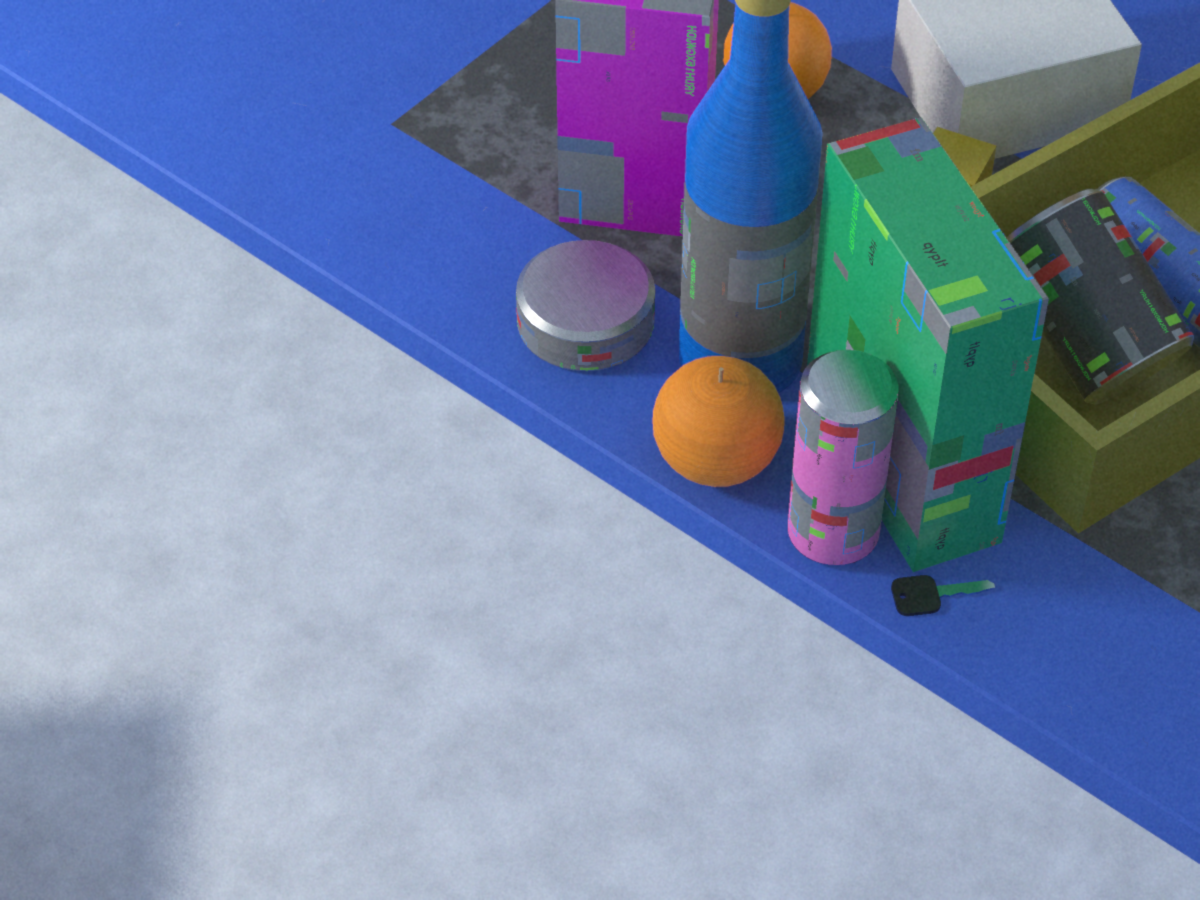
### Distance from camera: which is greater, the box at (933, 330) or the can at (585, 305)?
The can.

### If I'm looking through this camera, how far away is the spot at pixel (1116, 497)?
153 centimetres.

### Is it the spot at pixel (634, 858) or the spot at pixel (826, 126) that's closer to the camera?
The spot at pixel (826, 126).

